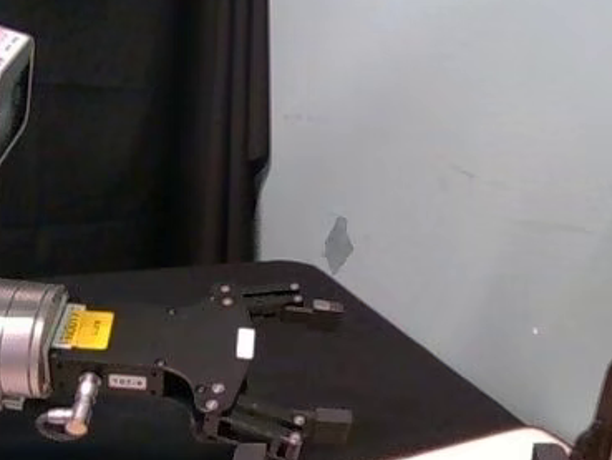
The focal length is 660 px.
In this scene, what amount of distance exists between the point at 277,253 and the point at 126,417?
0.495 meters

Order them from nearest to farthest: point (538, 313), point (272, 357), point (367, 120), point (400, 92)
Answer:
point (538, 313) → point (272, 357) → point (400, 92) → point (367, 120)

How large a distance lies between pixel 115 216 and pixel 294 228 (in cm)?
24.6

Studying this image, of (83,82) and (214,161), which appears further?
(214,161)

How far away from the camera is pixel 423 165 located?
2.102 feet

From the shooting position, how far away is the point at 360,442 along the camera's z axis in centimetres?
47.7

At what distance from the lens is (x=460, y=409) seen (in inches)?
20.88

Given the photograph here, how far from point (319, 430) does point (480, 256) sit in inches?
12.27

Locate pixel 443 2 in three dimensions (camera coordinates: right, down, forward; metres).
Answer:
(0.128, -0.210, 0.601)

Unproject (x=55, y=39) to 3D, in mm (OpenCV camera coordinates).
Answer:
(-299, -229, 826)

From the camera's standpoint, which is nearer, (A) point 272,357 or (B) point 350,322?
(A) point 272,357

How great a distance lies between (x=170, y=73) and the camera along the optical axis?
0.918 metres

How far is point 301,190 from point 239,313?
0.542 metres

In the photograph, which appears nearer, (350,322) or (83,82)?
(350,322)

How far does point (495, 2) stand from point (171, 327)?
0.389m

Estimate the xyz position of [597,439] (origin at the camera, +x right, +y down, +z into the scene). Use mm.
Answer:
(154, 111, 327)

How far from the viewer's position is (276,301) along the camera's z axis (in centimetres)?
36.6

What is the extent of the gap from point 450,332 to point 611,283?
0.196 meters

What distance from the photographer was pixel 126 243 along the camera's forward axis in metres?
0.944

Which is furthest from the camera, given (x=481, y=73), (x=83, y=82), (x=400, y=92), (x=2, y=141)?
(x=83, y=82)

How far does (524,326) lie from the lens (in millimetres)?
528

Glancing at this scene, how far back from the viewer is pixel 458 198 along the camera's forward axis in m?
0.597

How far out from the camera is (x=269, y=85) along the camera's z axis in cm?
94.5
